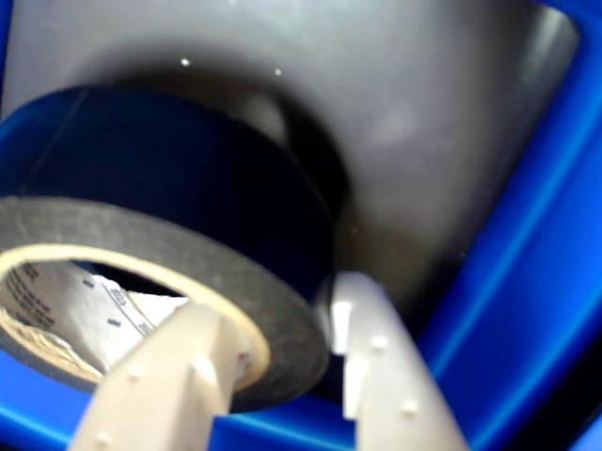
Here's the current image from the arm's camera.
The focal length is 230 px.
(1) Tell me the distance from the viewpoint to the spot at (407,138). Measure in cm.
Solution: 11.5 cm.
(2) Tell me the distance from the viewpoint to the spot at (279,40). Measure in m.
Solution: 0.103 m.
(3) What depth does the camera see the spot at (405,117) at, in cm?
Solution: 11.1 cm.
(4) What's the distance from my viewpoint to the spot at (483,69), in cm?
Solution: 10.0 cm.
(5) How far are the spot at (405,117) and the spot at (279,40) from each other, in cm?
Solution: 6.8 cm.
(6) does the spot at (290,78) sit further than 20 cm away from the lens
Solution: No.
